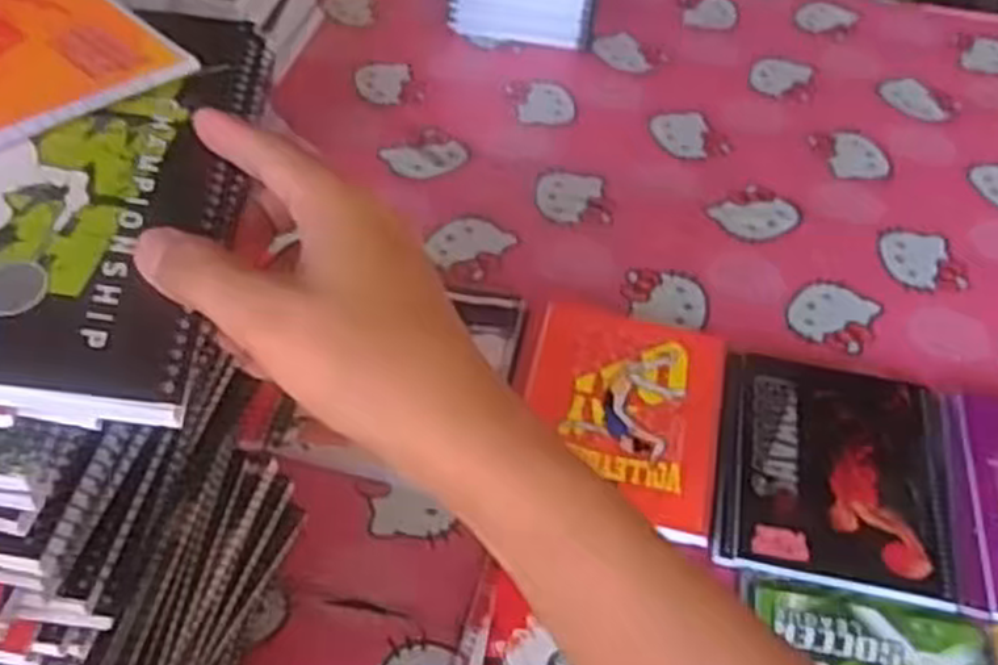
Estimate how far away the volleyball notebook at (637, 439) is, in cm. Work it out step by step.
Edge pixels: (672, 326), (673, 540)
Physical span ~ 16.4 cm
Span in the image = sqrt((673 - 672)**2 + (540 - 326)**2) = 214 px
Focal length ~ 1050 px
Distance = focal length * physical span / span in the image = 1050 * 16.4 / 214 = 80.5 cm
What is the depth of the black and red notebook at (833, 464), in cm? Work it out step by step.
Edge pixels: (731, 357), (955, 604)
Physical span ~ 24.5 cm
Span in the image = sqrt((955 - 731)**2 + (604 - 357)**2) = 333 px
Distance = focal length * physical span / span in the image = 1050 * 24.5 / 333 = 77.3 cm
